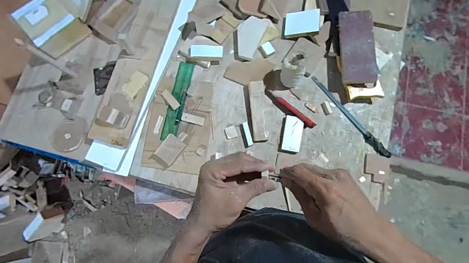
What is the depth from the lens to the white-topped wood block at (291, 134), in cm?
69.3
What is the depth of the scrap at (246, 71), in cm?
73.4
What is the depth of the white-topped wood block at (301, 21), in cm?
74.1
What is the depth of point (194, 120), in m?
0.701
